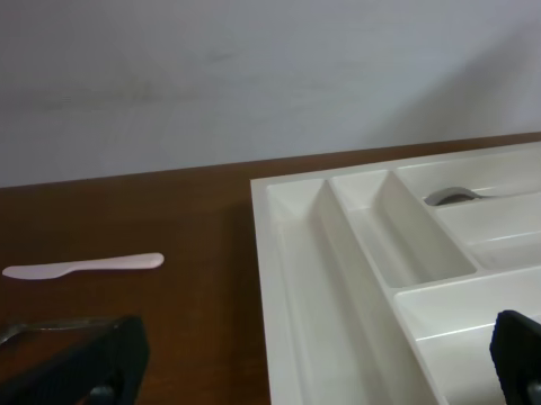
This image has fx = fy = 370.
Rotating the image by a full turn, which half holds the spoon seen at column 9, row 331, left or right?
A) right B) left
B) left

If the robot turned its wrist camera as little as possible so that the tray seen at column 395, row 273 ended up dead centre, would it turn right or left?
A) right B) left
A) right

